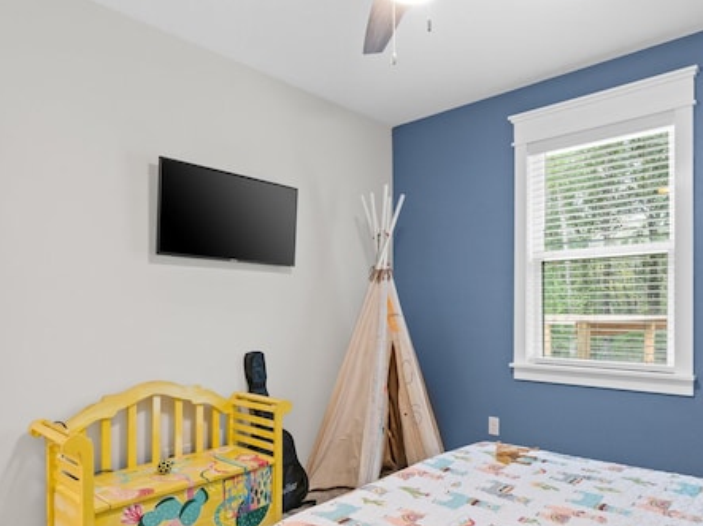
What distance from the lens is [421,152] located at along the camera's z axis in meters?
3.97

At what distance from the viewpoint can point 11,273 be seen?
2398 millimetres

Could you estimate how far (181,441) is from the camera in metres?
2.80

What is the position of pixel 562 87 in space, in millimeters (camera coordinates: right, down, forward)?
(1286, -1064, 3190)

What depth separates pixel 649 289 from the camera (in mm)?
2794

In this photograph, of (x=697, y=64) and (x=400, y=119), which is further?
(x=400, y=119)

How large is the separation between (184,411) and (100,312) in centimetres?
68

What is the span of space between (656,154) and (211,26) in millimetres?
2425

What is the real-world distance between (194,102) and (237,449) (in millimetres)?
1894

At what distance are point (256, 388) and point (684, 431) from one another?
2336 mm

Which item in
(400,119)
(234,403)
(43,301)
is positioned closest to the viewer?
(43,301)

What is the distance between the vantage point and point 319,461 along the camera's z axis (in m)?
3.45

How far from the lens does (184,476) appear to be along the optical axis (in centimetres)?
248

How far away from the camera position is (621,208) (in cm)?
291

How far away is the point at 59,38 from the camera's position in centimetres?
258

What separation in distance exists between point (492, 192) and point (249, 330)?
1.79 m

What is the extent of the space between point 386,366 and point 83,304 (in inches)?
69.2

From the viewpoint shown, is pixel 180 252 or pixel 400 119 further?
pixel 400 119

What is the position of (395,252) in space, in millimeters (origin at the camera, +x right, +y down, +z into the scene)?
(350, -76, 4102)

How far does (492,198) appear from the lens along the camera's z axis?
350cm

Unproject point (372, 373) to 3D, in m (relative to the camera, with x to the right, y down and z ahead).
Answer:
(0.14, 0.72, 3.43)

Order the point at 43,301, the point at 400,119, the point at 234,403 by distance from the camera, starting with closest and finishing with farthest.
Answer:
the point at 43,301 → the point at 234,403 → the point at 400,119

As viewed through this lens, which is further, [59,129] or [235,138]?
[235,138]
